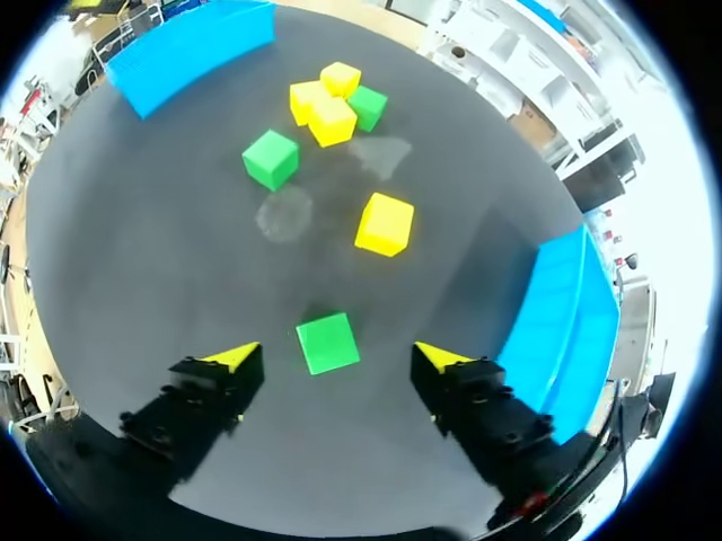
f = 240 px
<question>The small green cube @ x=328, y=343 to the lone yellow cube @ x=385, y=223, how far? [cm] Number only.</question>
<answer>8.0</answer>
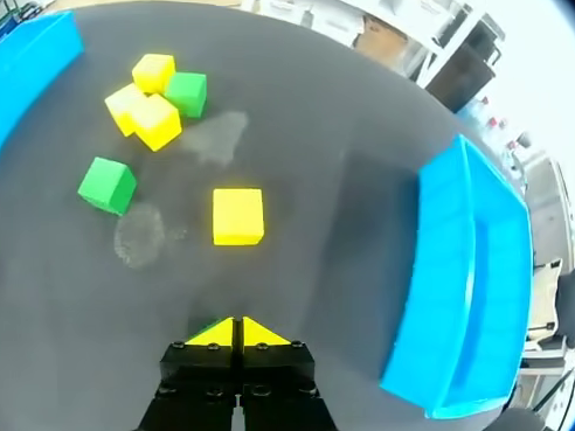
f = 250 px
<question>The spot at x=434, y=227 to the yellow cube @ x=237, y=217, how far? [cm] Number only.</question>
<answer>16.8</answer>
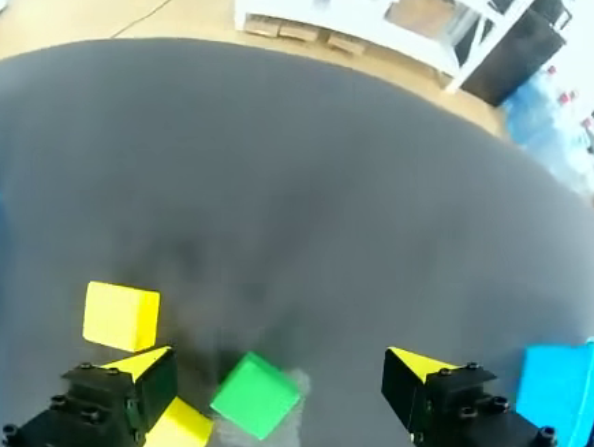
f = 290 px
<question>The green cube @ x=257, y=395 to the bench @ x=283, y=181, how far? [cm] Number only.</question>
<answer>11.6</answer>
